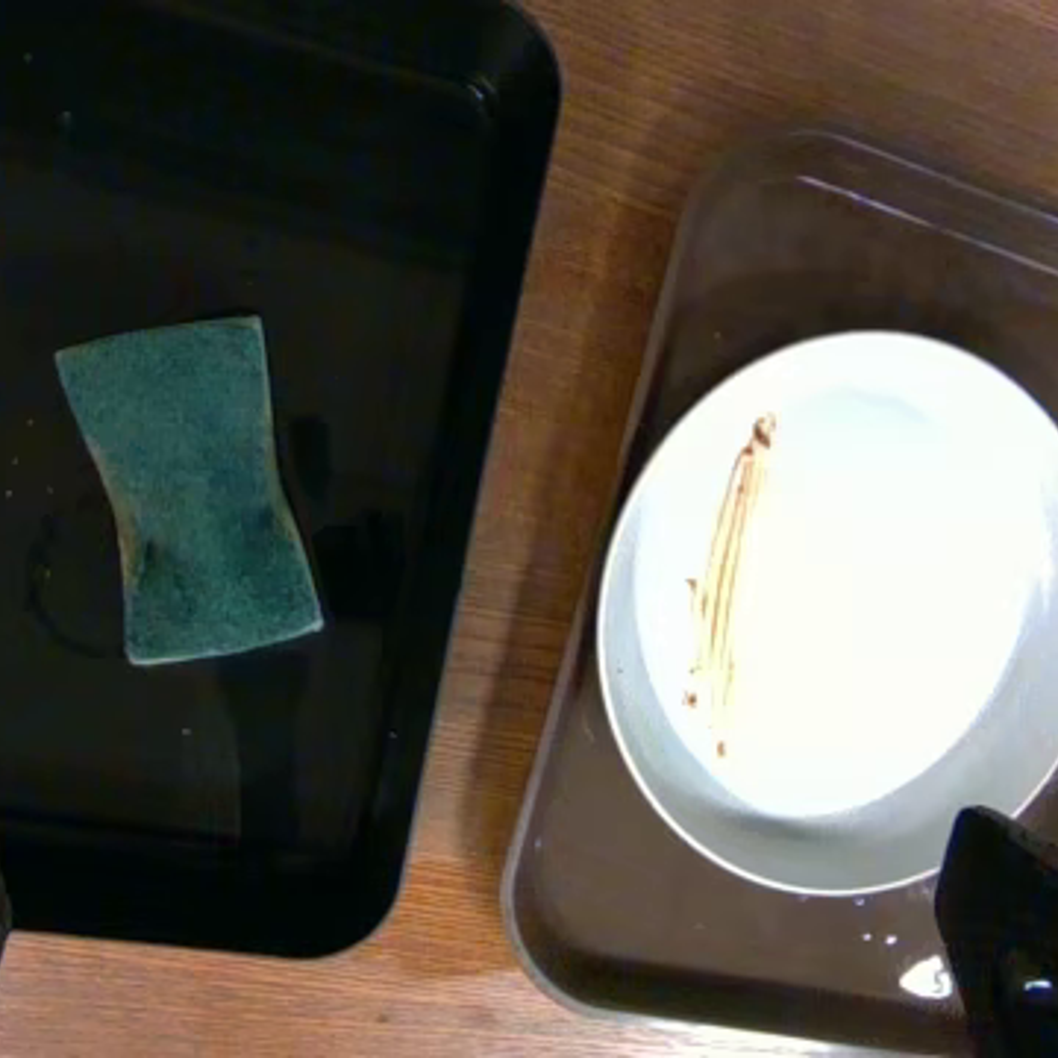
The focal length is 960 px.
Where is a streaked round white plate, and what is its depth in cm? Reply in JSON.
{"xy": [930, 568], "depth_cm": 33.8}
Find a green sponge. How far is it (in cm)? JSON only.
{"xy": [166, 386], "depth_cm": 25.5}
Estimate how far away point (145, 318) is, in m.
0.28
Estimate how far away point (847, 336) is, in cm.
30.5
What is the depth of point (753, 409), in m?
0.32
